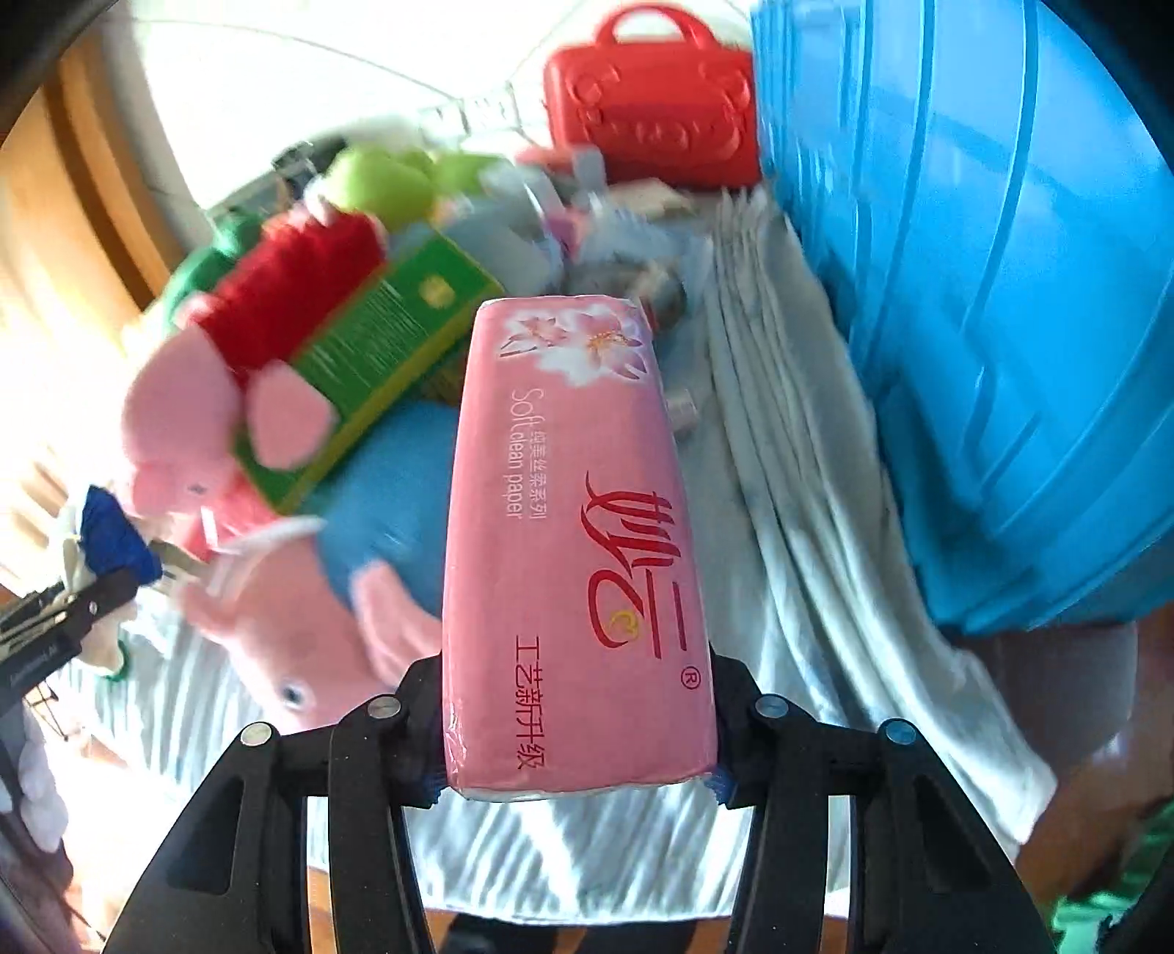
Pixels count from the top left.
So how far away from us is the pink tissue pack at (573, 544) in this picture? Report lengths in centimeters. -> 8.4 centimeters.
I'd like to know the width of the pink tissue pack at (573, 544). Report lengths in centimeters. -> 4.8 centimeters.
